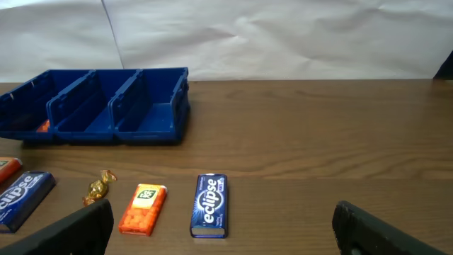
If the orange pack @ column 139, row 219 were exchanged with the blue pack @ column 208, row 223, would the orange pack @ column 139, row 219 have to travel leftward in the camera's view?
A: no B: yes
A
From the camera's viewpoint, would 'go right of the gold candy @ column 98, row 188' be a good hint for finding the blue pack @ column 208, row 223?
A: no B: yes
B
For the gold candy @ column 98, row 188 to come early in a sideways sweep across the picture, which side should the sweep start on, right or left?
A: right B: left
B
